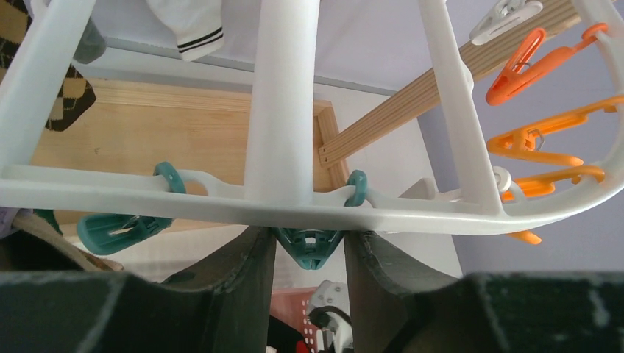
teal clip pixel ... column 309, row 246
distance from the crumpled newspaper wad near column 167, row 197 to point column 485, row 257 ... not in frame
